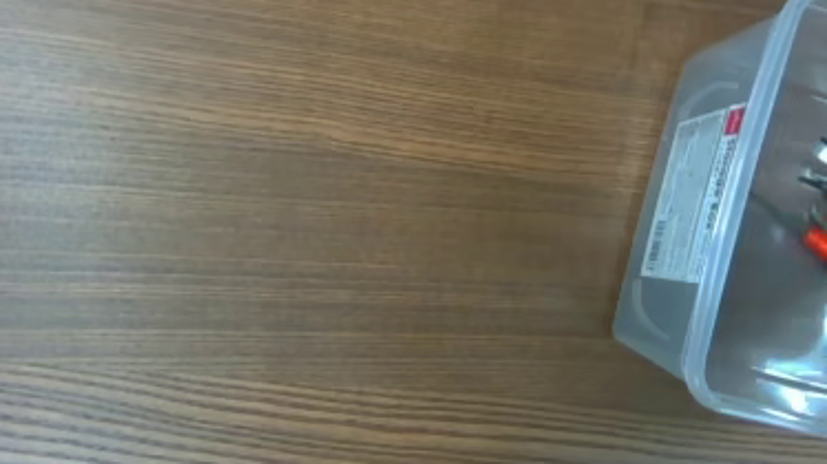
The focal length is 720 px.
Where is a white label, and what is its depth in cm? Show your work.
Position in the image: (708, 133)
Edge pixels: (670, 279), (712, 114)
Size in pixels = √((712 - 670)² + (279 - 114)²) = 170 px
Real size ≈ 7.8 cm
Distance = focal length × real size / size in pixels = 720 × 7.8 / 170 = 33.0 cm
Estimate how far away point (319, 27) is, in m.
0.355
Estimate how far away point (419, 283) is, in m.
0.374
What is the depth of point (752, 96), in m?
0.293
